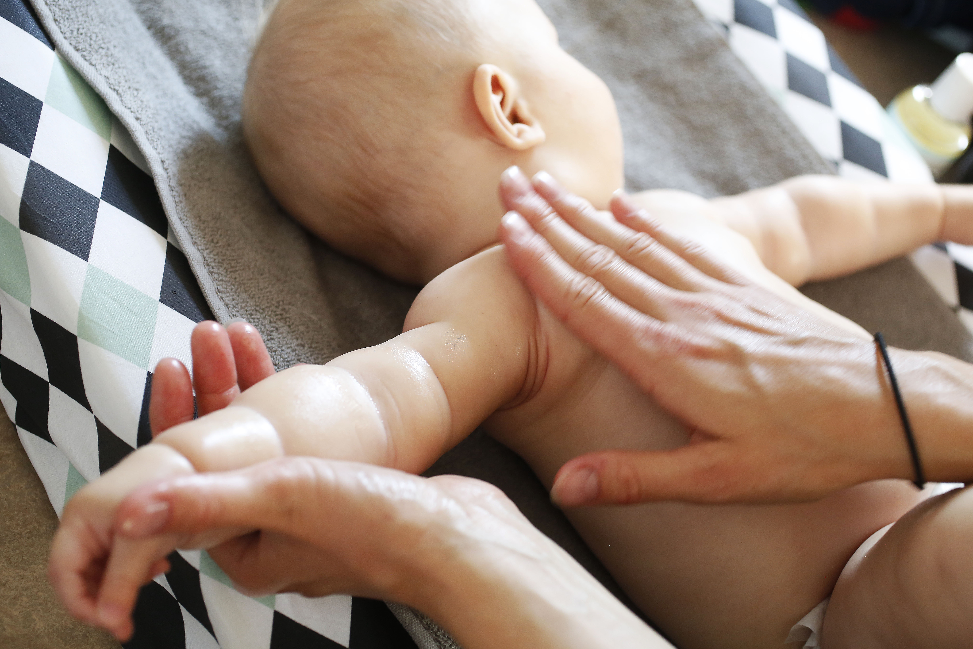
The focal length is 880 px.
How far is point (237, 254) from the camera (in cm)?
38.7
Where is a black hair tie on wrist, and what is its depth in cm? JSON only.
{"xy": [902, 413], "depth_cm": 29.0}
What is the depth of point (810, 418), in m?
0.288
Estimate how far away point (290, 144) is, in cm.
37.6
